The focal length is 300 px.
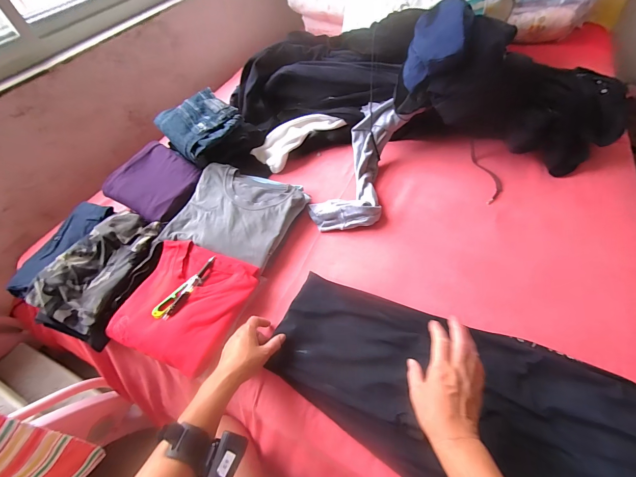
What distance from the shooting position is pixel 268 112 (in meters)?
0.938

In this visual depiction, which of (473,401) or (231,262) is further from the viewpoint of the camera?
(231,262)

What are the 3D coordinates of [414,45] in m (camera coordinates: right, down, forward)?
(0.221, -0.441, 0.682)

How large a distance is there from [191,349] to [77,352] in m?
0.525

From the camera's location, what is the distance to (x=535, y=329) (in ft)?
1.716

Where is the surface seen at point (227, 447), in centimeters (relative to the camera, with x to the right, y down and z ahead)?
(-11.2, 25.9, 36.9)

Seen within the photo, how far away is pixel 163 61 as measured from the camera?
1.093 m

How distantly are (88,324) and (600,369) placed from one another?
89.6 cm

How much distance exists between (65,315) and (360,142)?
74.9cm

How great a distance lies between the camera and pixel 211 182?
29.35 inches

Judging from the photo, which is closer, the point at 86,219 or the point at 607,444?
the point at 607,444

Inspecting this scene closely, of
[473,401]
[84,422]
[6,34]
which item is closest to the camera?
[473,401]

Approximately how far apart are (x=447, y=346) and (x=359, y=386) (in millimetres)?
155

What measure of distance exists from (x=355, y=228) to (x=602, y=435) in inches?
20.09

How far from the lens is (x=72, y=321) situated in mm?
578

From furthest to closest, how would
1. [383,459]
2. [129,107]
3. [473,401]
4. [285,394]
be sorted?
[129,107] → [285,394] → [383,459] → [473,401]

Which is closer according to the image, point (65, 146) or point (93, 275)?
point (93, 275)

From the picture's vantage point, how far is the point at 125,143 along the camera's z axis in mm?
1063

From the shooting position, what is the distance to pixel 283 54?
2.900ft

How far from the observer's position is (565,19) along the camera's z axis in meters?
1.118

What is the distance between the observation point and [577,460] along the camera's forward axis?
0.411 metres

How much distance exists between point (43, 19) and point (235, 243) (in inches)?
35.58

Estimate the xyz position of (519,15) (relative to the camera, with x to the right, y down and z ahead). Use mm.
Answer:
(778, -865, 1154)
